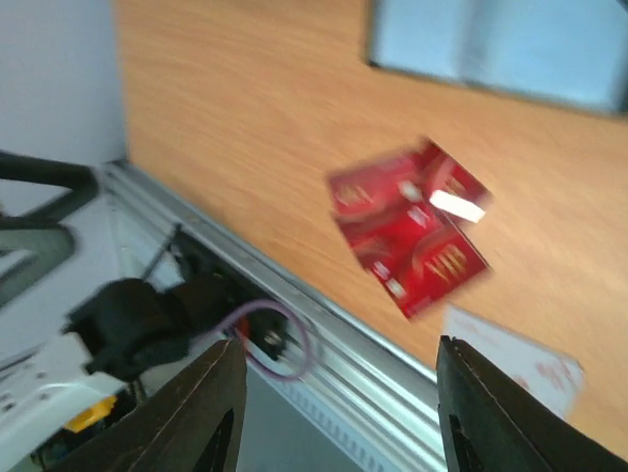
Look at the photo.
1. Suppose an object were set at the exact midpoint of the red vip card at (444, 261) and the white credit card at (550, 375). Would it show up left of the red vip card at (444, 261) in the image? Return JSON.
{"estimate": "no"}
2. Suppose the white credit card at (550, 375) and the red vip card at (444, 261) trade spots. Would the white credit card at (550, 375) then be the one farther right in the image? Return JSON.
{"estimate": "no"}
